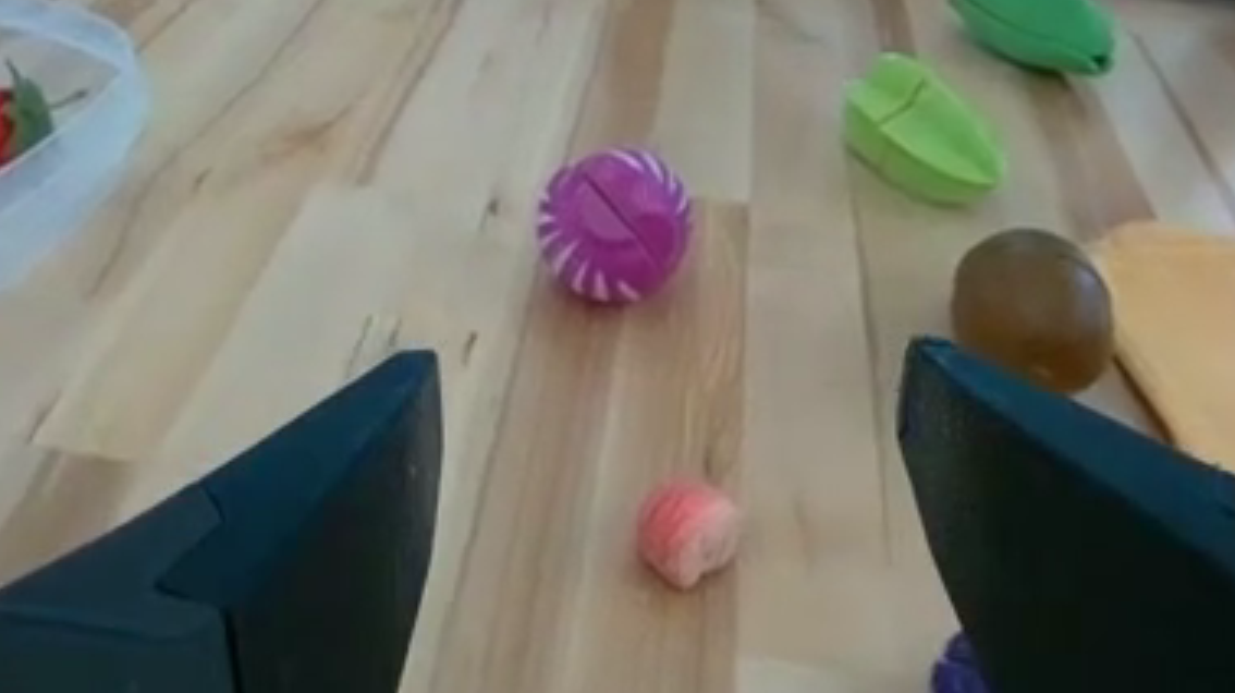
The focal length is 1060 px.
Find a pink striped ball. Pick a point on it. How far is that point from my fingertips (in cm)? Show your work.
Where the fingertips would meet: pixel (667, 392), depth ≈ 11.0 cm
Pink striped ball: pixel (612, 210), depth ≈ 36.5 cm
Ahead = object depth − fingertip depth = 36.5 − 11.0 = 25.5 cm
Right of the fingertips ≈ 0.5 cm
Down from the fingertips ≈ -1.8 cm
Distance = √(ahead² + right² + down²) = √(25.5² + 0.5² + (-1.8)²) = 25.6 cm
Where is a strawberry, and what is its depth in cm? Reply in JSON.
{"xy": [4, 119], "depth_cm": 39.6}
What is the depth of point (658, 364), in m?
0.363
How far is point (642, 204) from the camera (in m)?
0.365
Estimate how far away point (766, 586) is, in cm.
29.8
